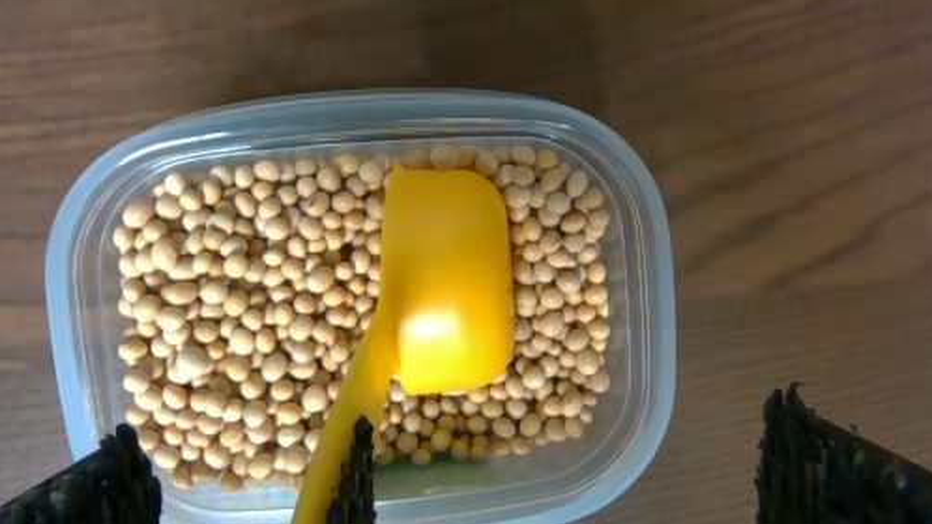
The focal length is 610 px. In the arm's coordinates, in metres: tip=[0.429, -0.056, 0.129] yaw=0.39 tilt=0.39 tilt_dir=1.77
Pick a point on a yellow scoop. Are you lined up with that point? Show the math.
Yellow scoop: at (438, 334)
Spot straight below the gripper: (422, 383)
Gap right in the picture ≈ 0.003 m
Gap up in the picture ≈ 0.014 m
Picture right, in the arm's axes = (cos(yaw), sin(yaw)) = (cos(0.39), sin(0.39)) = (0.925, 0.380)
Picture up, in the arm's axes = (-sin(yaw), cos(yaw)) = (-0.380, 0.925)
Move = gap right × picture right + gap up × picture up = 0.003 × (0.925, 0.380) + 0.014 × (-0.380, 0.925) = (-0.003, 0.014) m
Target = tip + move = (0.429, -0.056) + (-0.003, 0.014) = (0.426, -0.042) m
Distance to move = √((-0.003)² + 0.014²) = 0.014 m
Lined up (within 0.02 m)? 0.014 < 0.02, so yes
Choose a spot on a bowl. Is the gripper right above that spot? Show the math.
Bowl: at (451, 504)
Spot straight below the gripper: (422, 383)
Gap right in the picture ≈ 0.008 m
Gap up in the picture ≈ -0.036 m
Picture right, in the arm's axes = (cos(yaw), sin(yaw)) = (cos(0.39), sin(0.39)) = (0.925, 0.380)
Picture up, in the arm's axes = (-sin(yaw), cos(yaw)) = (-0.380, 0.925)
Move = gap right × picture right + gap up × picture up = 0.008 × (0.925, 0.380) + (-0.036) × (-0.380, 0.925) = (0.021, -0.030) m
Target = tip + move = (0.429, -0.056) + (0.021, -0.030) = (0.450, -0.086) m
Distance to move = √(0.021² + (-0.030)²) = 0.037 m
Lined up (within 0.02 m)? 0.037 ≥ 0.02, so no
